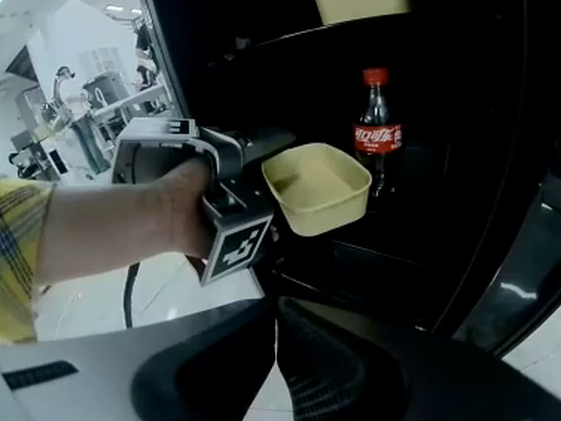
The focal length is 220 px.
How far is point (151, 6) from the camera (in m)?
0.19
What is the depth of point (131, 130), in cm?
16.1
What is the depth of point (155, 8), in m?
0.19
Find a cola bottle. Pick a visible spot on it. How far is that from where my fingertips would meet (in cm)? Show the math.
Where the fingertips would meet: at (263, 300), depth ≈ 10.7 cm
Cola bottle: at (378, 139), depth ≈ 22.8 cm
Ahead = object depth - fingertip depth = 22.8 - 10.7 = 12.1 cm
Right of the fingertips ≈ 11.6 cm
Down from the fingertips ≈ -11.3 cm
Total distance = √(ahead² + right² + down²) = √(12.1² + 11.6² + (-11.3)²) = 20.2 cm
